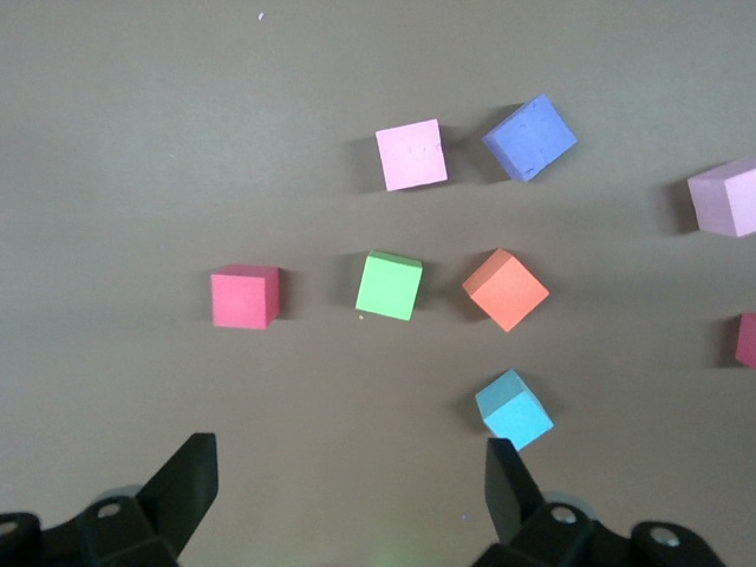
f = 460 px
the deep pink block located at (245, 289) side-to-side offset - Left: 13.8 cm
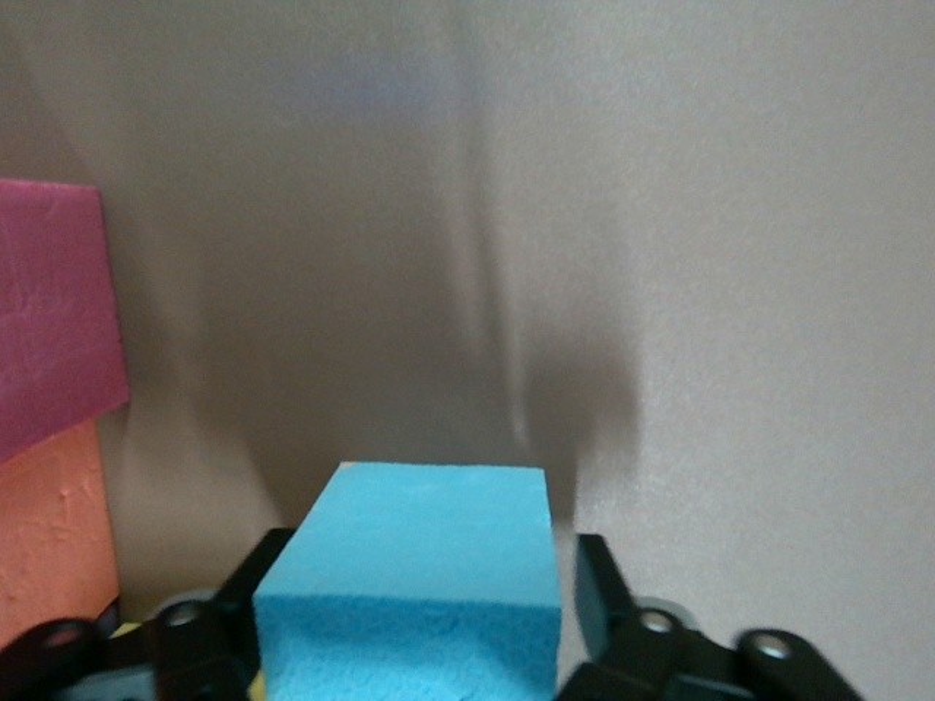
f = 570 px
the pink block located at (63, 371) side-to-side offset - Left: 8.9 cm
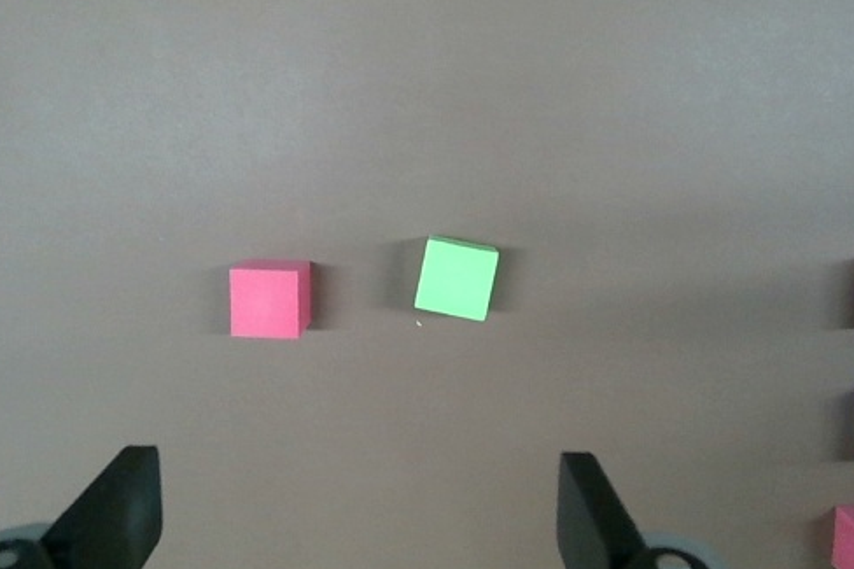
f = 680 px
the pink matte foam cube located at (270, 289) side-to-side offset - Left: 10.3 cm
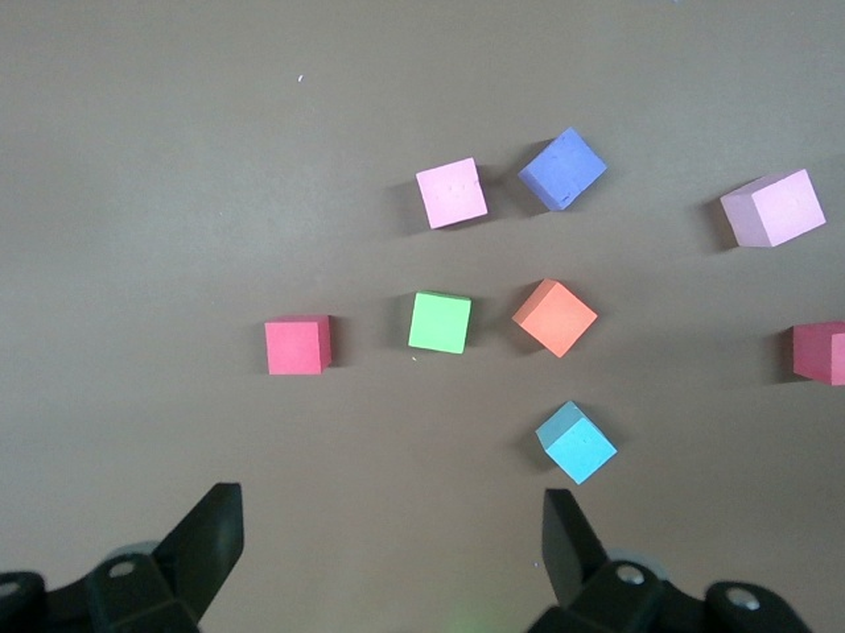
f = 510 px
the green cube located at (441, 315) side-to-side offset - Right: 2.6 cm
